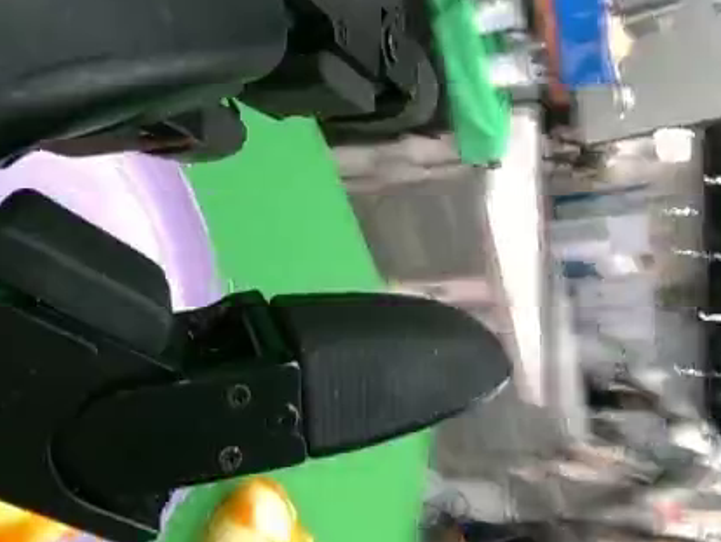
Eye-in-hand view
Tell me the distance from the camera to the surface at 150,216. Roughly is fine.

330 mm

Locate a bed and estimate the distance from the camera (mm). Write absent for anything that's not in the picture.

absent

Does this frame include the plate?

yep

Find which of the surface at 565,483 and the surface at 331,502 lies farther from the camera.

the surface at 565,483

